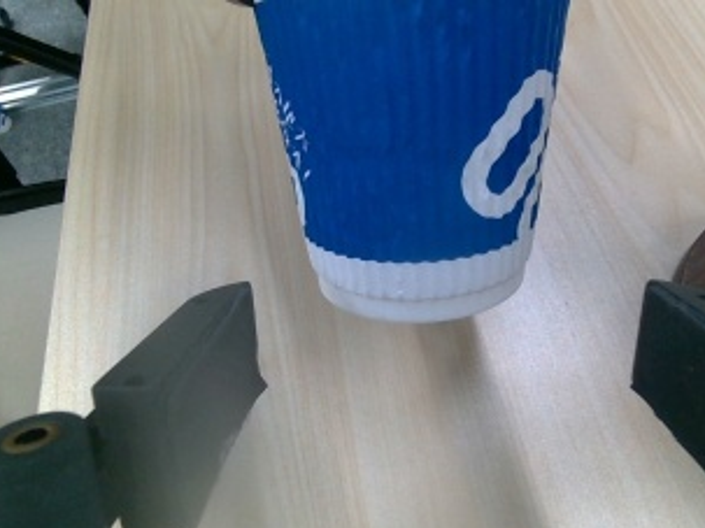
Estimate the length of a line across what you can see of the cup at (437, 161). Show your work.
Real size ≈ 5.0 cm
Endpoints: (289, 161), (540, 161)
Size in pixels = 540 - 289 = 251 px
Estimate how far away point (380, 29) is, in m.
0.080
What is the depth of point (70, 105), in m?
1.182
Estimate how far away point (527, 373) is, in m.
0.168
